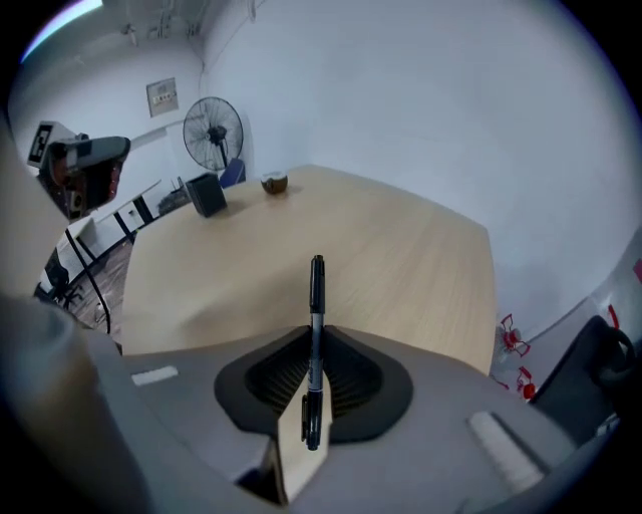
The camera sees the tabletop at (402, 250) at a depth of 12.9 inches.
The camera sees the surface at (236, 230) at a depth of 15.0 inches.
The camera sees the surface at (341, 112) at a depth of 23.8 inches.
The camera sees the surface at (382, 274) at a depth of 11.0 inches.
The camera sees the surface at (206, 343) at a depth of 7.1 inches.
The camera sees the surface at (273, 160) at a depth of 46.6 inches.
